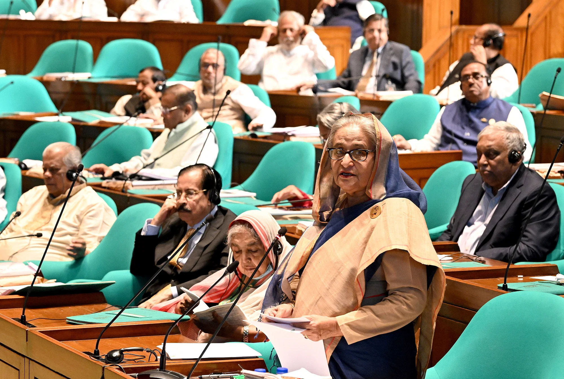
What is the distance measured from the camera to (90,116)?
42.4ft

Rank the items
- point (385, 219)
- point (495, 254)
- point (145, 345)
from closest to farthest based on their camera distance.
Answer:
point (385, 219) < point (145, 345) < point (495, 254)

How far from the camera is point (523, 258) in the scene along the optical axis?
248 inches

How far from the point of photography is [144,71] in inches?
507

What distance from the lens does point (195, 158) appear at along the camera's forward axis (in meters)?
9.94

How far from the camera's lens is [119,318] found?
17.2 ft

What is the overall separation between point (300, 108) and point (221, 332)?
7.41m

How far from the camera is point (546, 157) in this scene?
10.1 metres

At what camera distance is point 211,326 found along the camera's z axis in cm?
489

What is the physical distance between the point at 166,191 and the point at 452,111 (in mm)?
1828

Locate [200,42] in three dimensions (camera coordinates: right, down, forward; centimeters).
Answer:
(-76, -137, 1552)

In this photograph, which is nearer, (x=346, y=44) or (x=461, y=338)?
(x=461, y=338)

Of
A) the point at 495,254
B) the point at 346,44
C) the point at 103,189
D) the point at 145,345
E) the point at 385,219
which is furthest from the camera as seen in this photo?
the point at 346,44

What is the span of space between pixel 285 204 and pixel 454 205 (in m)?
0.96

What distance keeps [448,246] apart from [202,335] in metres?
2.03

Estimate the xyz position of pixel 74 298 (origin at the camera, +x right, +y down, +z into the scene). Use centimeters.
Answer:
(-73, 38, 591)

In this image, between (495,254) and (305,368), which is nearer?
(305,368)

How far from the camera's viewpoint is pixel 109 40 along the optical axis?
52.0 feet

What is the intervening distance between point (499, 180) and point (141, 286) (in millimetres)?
1501

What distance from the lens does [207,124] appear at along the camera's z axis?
10.3 m

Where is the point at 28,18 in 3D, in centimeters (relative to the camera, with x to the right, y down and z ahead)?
(-242, -164, 1599)

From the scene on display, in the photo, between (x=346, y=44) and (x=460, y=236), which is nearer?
(x=460, y=236)

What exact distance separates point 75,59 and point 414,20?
164 inches
